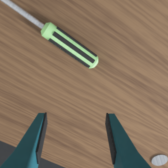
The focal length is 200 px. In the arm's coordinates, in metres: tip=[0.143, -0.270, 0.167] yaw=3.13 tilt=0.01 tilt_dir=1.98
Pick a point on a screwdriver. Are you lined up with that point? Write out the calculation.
Screwdriver: pixel (53, 34)
Spot straight below the gripper: (76, 61)
Offset right in the picture: about -0.021 m
Offset up in the picture: about 0.032 m
Picture right, in the arm's axes = (cos(yaw), sin(yaw)) = (cos(3.13), sin(3.13)) = (-1.000, 0.012)
Picture up, in the arm's axes = (-sin(yaw), cos(yaw)) = (-0.012, -1.000)
Move = offset right * picture right + offset up * picture up = -0.021 * (-1.000, 0.012) + 0.032 * (-0.012, -1.000) = (0.021, -0.032) m
Target = tip + move = (0.143, -0.270) + (0.021, -0.032) = (0.164, -0.302) m
Distance to move = sqrt(0.021^2 + (-0.032)^2) = 0.038 m
Lined up (within 0.02 m)? 0.038 >= 0.02, so no
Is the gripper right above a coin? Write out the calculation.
Coin: pixel (159, 159)
Spot straight below the gripper: (76, 61)
Offset right in the picture: about 0.120 m
Offset up in the picture: about -0.150 m
Picture right, in the arm's axes = (cos(yaw), sin(yaw)) = (cos(3.13), sin(3.13)) = (-1.000, 0.012)
Picture up, in the arm's axes = (-sin(yaw), cos(yaw)) = (-0.012, -1.000)
Move = offset right * picture right + offset up * picture up = 0.120 * (-1.000, 0.012) + (-0.150) * (-0.012, -1.000) = (-0.118, 0.151) m
Target = tip + move = (0.143, -0.270) + (-0.118, 0.151) = (0.025, -0.119) m
Distance to move = sqrt((-0.118)^2 + 0.151^2) = 0.192 m
Lined up (within 0.02 m)? 0.192 >= 0.02, so no
